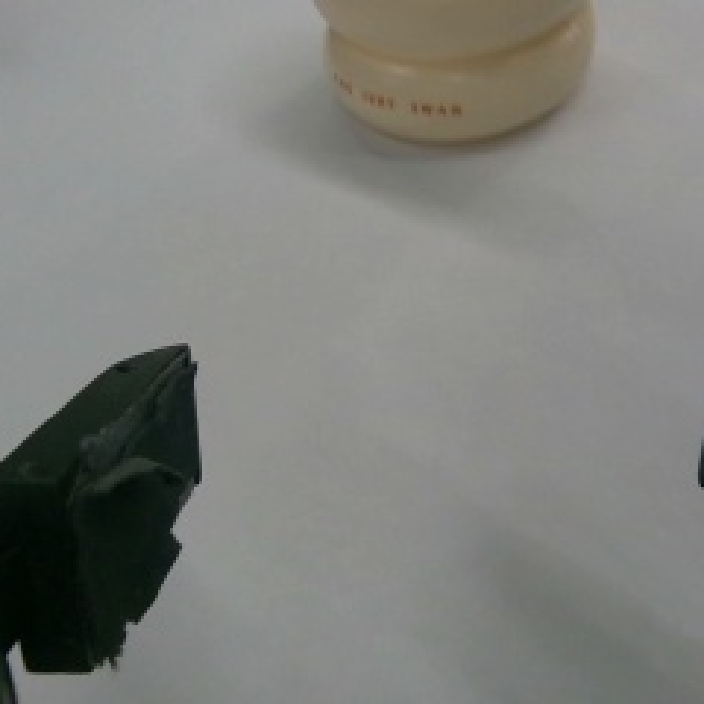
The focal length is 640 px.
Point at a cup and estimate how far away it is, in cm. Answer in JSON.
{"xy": [459, 77], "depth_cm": 20.6}
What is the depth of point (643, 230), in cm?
19.8
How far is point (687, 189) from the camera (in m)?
0.205
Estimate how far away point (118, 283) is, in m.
0.218
